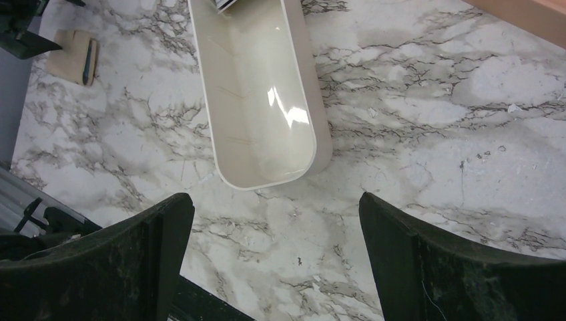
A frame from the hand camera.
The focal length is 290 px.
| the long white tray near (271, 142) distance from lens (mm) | 344 |
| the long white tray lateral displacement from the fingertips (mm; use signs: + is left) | 9 |
